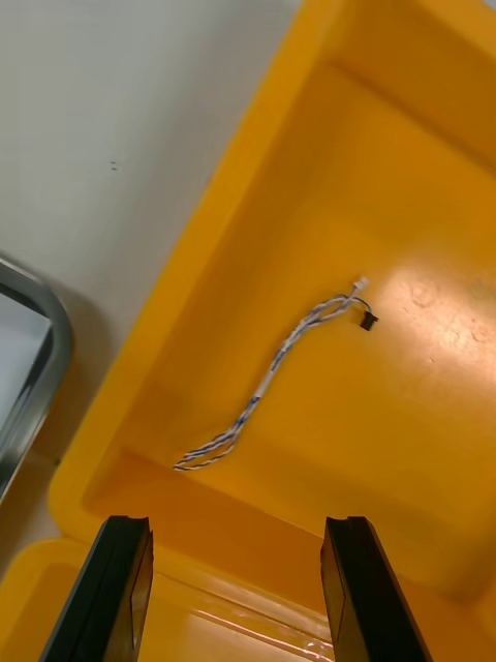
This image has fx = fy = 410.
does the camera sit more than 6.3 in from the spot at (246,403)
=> Yes
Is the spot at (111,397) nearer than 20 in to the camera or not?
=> Yes
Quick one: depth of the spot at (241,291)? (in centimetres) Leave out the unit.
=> 25
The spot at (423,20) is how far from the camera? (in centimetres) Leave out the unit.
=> 19
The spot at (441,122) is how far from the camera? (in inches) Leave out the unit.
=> 9
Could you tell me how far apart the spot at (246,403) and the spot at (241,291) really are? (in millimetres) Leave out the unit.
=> 74
